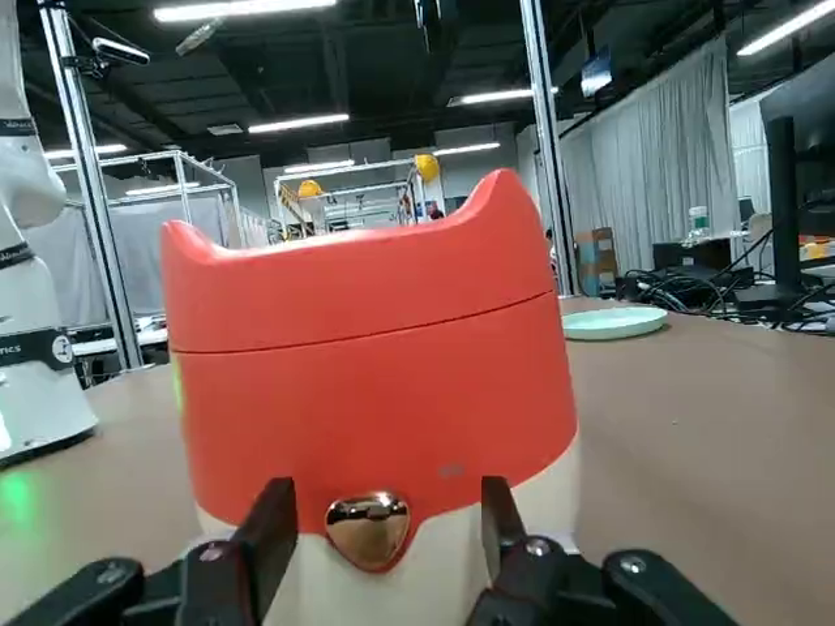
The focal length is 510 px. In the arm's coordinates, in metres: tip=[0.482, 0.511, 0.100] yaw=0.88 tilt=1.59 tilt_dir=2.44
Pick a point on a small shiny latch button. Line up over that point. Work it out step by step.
Small shiny latch button: at (368, 527)
Going straight down, the gripper lands at: (391, 492)
Error right in the image ~ -0.009 m
Error up in the image ~ -0.002 m
Image right, in the arm's axes = (cos(yaw), sin(yaw)) = (cos(0.88), sin(0.88)) = (0.637, 0.771)
Image up, in the arm's axes = (-sin(yaw), cos(yaw)) = (-0.771, 0.637)
Move = error right * image right + error up * image up = -0.009 * (0.637, 0.771) + (-0.002) * (-0.771, 0.637) = (-0.004, -0.008) m
Goal = tip + move = (0.482, 0.511) + (-0.004, -0.008) = (0.478, 0.503) m
Distance to move = sqrt((-0.004)**2 + (-0.008)**2) = 0.009 m
Lined up before moving (within 0.02 m)? 0.009 < 0.02, so yes
